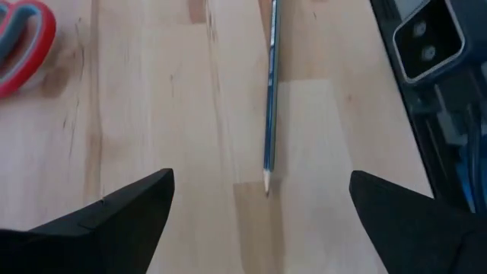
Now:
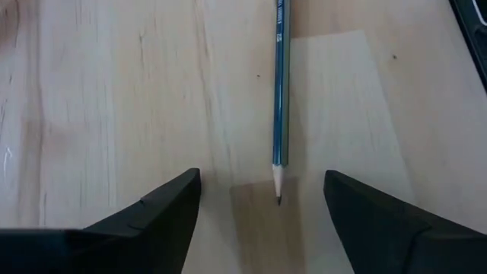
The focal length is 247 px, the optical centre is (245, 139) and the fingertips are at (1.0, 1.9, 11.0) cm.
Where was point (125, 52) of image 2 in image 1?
[160, 87]
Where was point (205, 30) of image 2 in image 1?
[218, 73]
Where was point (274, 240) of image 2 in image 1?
[263, 222]
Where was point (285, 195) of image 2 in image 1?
[272, 191]
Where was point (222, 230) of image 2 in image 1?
[227, 215]
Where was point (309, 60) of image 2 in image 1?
[290, 98]
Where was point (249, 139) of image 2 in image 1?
[247, 151]
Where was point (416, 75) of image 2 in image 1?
[363, 111]
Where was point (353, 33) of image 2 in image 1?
[322, 80]
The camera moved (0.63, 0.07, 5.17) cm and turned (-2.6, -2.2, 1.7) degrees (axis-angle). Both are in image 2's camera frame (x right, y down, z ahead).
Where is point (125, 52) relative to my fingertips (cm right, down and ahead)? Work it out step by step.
Match in image 1: (160, 87)
Lens distortion: small
Without the rotation = (160, 87) rotated by (2.6, 2.2, -1.7) degrees = (168, 78)
Parallax in x = 168 − 125 = 43 px
Pixels from centre = 168 − 245 = -77 px
Depth = (focal length × move right − pixels from centre × move ahead) / parallax = (247 × 0.63 − (-77) × 5.17) / 43 = (155.61 − (-398.09)) / 43 = 553.7 / 43 = 12.9 cm
Right of the camera = (x − centre x) × depth / focal length = (125 − 245) × 12.9 / 247 = -6.3 cm
Down from the camera = (y − centre y) × depth / focal length = (52 − 139) × 12.9 / 247 = -4.5 cm
From the fingertips = (right, down, depth) − fingertips = (-6.3, -4.5, 12.9) − (1.0, 1.9, 11.0) = (-7.3, -6.4, 1.9) cm
If I closed now, would that point be between the fingertips? no
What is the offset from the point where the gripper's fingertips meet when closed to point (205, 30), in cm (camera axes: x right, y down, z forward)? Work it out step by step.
Match in image 1: (218, 73)
Lens distortion: small
Without the rotation = (218, 73) rotated by (2.6, 2.2, -1.7) degrees = (225, 62)
Parallax in y = 62 − 30 = 32 px
Pixels from centre = 62 − 139 = -77 px
Depth = (focal length × move down − pixels from centre × move ahead) / parallax = (247 × 0.07 − (-77) × 5.17) / 32 = (17.29 − (-398.09)) / 32 = 415.38 / 32 = 13.0 cm
Right of the camera = (x − centre x) × depth / focal length = (205 − 245) × 13.0 / 247 = -2.1 cm
Down from the camera = (y − centre y) × depth / focal length = (30 − 139) × 13.0 / 247 = -5.7 cm
From the fingertips = (right, down, depth) − fingertips = (-2.1, -5.7, 13.0) − (1.0, 1.9, 11.0) = (-3.1, -7.6, 2.0) cm
If I closed now, would that point be between the fingertips? no
